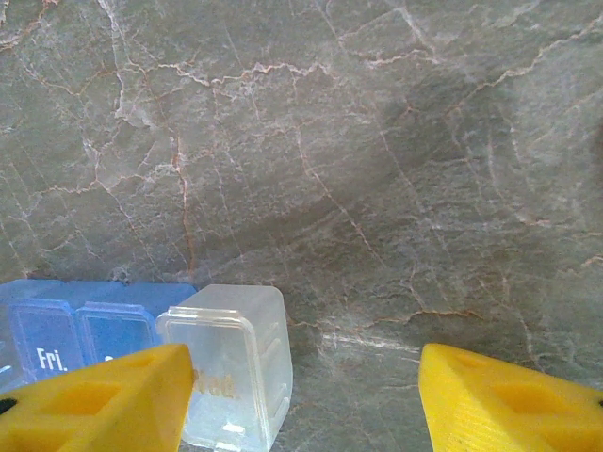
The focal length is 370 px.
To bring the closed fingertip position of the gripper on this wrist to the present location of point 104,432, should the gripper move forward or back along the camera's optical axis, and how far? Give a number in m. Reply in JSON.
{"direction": "back", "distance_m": 0.038}

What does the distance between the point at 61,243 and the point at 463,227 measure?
0.437ft

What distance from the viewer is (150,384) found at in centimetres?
7.0

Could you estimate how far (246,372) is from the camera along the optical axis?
0.092 metres

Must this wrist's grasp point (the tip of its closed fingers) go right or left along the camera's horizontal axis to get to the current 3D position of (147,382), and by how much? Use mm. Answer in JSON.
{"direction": "left", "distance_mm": 31}

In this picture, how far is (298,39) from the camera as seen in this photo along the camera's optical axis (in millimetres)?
88

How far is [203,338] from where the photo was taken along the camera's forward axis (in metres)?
0.093

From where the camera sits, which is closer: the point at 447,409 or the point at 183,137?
the point at 447,409

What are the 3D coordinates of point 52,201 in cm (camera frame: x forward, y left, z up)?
(12.8, 8.9, 0.8)

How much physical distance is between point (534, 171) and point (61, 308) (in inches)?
5.06

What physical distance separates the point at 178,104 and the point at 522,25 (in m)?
0.085

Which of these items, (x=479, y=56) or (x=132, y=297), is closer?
(x=479, y=56)

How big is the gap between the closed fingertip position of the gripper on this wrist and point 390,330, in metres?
0.024

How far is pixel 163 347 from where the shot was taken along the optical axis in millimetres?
86

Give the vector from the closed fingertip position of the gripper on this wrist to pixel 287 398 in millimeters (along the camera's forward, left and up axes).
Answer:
(15, 6, -17)

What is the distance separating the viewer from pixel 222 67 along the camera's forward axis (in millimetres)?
96

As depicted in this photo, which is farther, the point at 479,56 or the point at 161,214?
the point at 161,214

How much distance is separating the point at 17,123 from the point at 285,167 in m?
0.099

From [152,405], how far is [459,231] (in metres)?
0.076

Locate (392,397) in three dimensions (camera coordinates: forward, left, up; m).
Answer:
(0.103, -0.025, -0.049)

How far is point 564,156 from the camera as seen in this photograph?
0.077 metres

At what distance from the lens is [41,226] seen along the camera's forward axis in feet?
0.436

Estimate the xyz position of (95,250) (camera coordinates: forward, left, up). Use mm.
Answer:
(127, 73, -9)

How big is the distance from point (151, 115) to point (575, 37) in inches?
4.10

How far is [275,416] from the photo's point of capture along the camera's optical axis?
9.9 cm
